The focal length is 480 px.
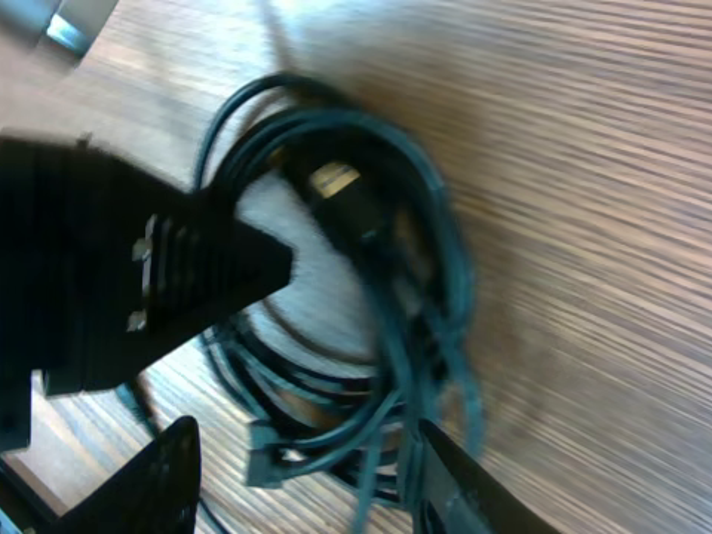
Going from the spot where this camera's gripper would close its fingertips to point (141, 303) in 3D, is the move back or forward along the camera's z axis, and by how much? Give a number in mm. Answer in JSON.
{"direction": "forward", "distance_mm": 37}

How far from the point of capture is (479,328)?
181mm

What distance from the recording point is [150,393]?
275 millimetres

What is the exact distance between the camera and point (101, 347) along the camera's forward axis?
0.12 meters

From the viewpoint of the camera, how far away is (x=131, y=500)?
0.06 meters

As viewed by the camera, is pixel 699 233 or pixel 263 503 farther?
pixel 263 503

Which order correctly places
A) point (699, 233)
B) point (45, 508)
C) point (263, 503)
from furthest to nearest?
1. point (45, 508)
2. point (263, 503)
3. point (699, 233)

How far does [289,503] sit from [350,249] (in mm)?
151

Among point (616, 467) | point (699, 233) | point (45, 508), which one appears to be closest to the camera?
point (699, 233)

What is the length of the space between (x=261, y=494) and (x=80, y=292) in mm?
178

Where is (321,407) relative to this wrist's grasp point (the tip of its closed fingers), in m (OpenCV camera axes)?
(-0.005, 0.026, 0.113)

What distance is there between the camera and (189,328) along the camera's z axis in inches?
5.78

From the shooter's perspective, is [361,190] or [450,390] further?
[450,390]

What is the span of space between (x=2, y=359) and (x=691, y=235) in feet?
0.60

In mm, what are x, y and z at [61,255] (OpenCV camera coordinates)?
(-71, -3, 110)

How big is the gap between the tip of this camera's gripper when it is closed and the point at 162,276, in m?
0.07

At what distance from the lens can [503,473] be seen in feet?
0.62

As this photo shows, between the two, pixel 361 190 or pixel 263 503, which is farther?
pixel 263 503

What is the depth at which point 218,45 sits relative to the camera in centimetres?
20.2

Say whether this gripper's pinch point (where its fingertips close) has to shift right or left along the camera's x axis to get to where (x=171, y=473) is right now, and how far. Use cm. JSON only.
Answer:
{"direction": "left", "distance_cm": 1.8}

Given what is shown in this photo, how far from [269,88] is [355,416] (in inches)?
5.34

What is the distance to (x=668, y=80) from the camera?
0.466 feet

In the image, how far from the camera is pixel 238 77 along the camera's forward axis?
0.661ft

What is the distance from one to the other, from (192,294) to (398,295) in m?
0.07

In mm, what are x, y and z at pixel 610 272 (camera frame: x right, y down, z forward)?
(79, 2, 159)

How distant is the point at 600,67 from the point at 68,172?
0.15 metres

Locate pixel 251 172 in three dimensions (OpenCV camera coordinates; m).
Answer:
(-0.042, -0.038, 0.189)
